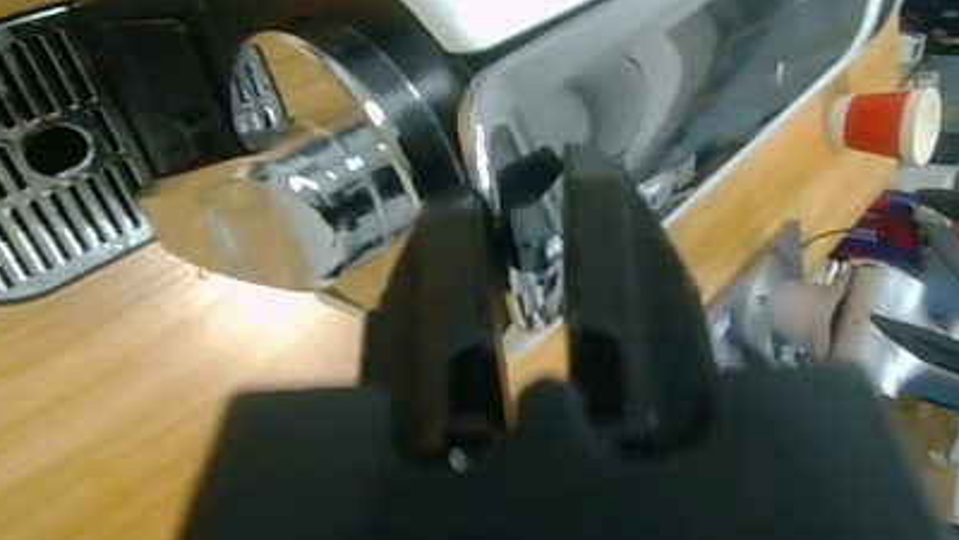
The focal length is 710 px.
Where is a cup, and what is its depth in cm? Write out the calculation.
Pixel: (897, 123)
Edge pixels: (884, 94), (884, 154)
Size in the image = 154 - 94 = 60 px
True size ≈ 6.3 cm
Depth = focal length · true size / size in the image = 710 · 6.3 / 60 = 74.5 cm
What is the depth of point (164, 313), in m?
0.297
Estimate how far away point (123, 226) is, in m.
0.255
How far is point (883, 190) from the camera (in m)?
0.946
